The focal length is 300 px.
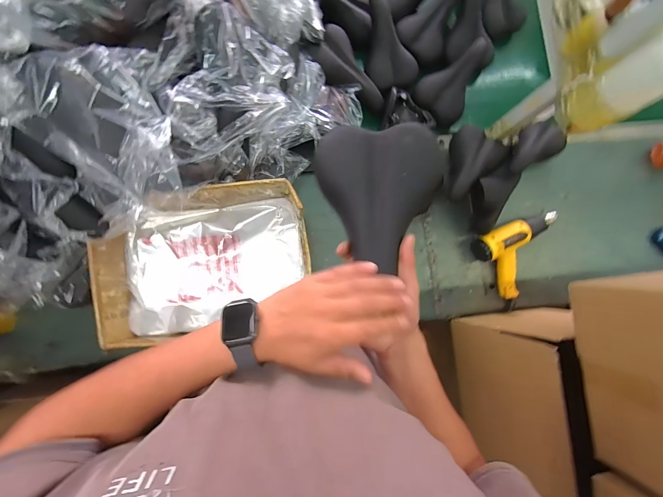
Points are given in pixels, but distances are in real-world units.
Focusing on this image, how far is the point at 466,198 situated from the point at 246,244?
60.4 centimetres

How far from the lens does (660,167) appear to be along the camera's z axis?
3.303ft

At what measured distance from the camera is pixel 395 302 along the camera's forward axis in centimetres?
31.9

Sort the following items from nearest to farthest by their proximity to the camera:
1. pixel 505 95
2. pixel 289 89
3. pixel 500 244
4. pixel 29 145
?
pixel 29 145 → pixel 289 89 → pixel 500 244 → pixel 505 95

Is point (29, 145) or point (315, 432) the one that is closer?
point (315, 432)

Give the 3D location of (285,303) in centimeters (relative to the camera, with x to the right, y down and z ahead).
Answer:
(-5.0, 5.9, 32.5)

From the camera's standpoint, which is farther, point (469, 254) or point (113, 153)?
point (469, 254)

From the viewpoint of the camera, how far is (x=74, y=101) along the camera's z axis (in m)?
0.47

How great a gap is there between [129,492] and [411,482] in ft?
0.63

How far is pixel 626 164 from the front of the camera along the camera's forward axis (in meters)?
1.03

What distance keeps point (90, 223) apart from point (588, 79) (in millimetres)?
1007

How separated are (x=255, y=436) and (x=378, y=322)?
14.9cm

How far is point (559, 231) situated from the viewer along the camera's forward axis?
941 mm

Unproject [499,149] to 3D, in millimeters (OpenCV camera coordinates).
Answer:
(483, -286, 870)

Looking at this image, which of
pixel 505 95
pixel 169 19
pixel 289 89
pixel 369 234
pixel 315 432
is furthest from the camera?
pixel 505 95

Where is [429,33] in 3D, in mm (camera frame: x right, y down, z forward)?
(295, -647, 905)

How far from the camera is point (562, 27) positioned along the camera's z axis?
63.3 cm

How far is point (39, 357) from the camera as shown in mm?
730

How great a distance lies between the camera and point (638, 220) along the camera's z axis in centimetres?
99.5

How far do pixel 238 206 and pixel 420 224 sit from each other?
0.52 metres

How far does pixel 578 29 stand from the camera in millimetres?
606

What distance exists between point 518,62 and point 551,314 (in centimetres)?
88.1

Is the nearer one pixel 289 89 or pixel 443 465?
pixel 443 465
